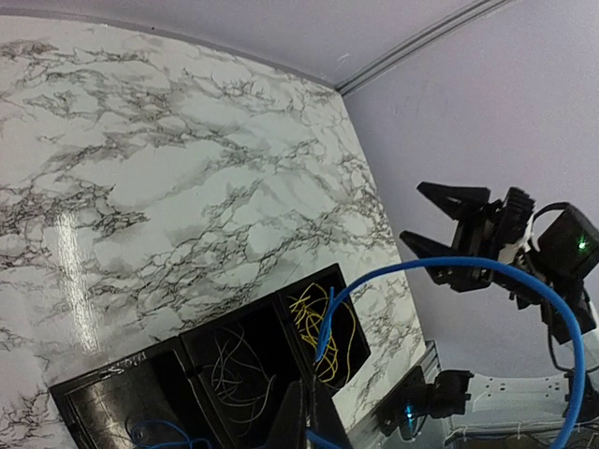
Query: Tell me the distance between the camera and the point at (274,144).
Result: 53.2 centimeters.
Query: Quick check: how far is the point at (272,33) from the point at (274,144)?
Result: 24.3 centimeters.
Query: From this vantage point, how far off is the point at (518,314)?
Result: 59.2 centimeters.
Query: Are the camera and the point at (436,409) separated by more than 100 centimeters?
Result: No.
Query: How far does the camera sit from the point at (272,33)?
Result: 54.1 centimeters.
